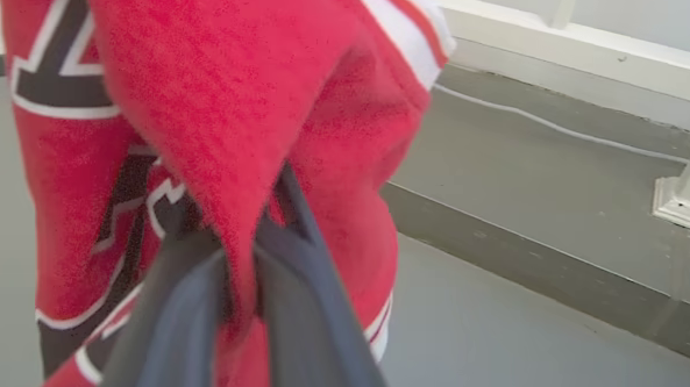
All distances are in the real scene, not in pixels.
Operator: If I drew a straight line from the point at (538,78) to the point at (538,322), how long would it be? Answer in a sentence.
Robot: The real-world distance between the point at (538,78) and the point at (538,322) is approximately 16.5 in.
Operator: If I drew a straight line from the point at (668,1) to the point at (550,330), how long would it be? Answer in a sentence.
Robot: The real-world distance between the point at (668,1) and the point at (550,330) is approximately 19.3 in.
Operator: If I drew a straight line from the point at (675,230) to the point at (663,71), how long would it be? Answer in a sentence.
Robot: The real-world distance between the point at (675,230) and the point at (663,71) is approximately 7.5 in.
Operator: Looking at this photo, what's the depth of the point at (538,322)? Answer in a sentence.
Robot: The distance from the camera to the point at (538,322) comes out to 28.0 in.
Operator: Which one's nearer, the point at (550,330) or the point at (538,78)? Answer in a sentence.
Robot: Between the point at (538,78) and the point at (550,330), the nearer to the camera turns out to be the point at (550,330).
